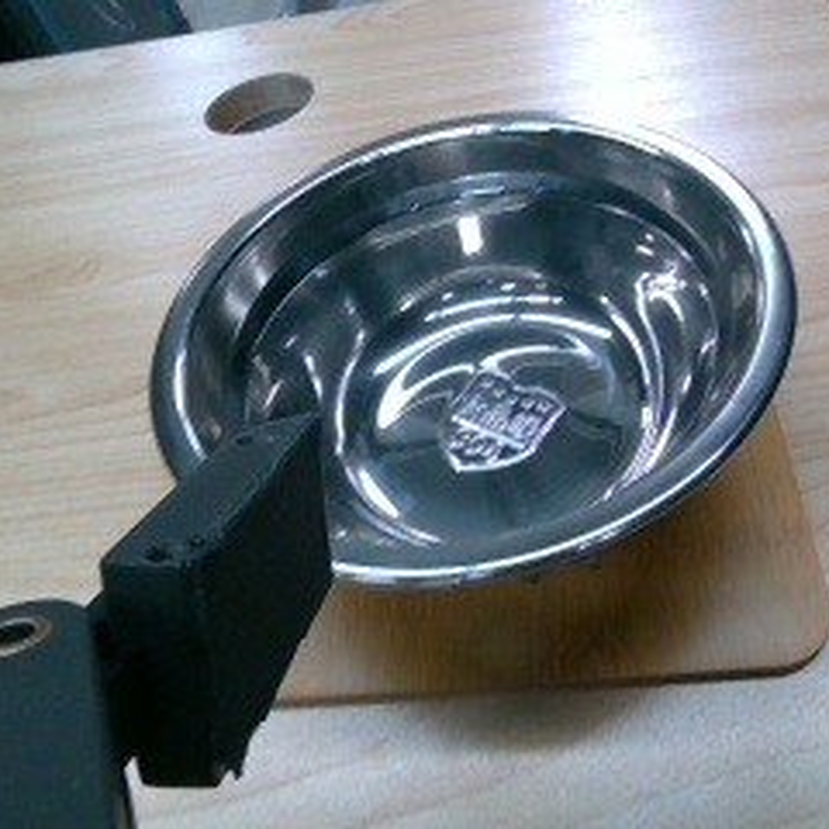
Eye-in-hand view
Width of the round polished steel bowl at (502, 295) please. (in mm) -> 125 mm.
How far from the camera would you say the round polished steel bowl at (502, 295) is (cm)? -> 20.6 cm.
